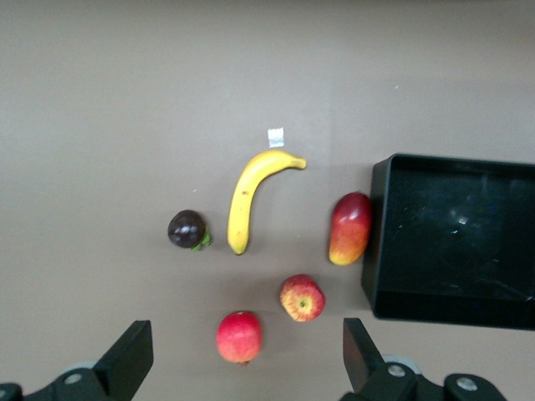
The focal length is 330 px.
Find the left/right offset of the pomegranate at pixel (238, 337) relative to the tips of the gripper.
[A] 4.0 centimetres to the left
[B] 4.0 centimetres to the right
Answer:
[A]
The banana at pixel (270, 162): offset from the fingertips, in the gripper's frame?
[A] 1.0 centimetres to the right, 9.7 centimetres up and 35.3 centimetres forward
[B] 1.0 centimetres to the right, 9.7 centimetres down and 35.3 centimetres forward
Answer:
[A]
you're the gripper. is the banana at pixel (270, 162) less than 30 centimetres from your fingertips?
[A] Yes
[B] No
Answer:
[B]
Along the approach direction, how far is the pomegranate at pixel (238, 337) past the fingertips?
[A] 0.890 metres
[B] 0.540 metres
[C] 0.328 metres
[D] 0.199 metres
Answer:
[C]
